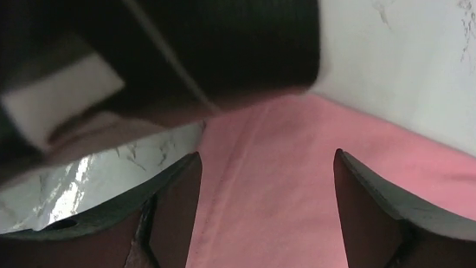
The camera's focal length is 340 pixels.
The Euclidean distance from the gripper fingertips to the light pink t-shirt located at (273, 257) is 2.4 inches.
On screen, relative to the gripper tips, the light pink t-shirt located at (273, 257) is lower.
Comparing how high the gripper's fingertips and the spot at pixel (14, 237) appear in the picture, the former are higher.
